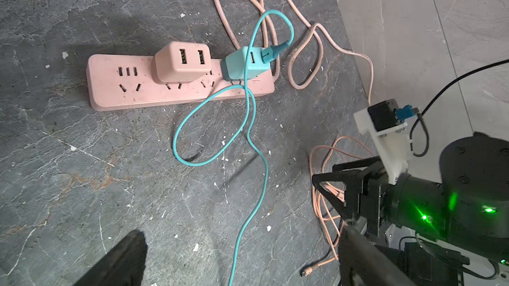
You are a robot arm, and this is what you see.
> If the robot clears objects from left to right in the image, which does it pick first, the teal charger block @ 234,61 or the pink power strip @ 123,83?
the pink power strip
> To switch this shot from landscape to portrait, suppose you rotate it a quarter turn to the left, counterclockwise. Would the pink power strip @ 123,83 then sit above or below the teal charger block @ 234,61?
below
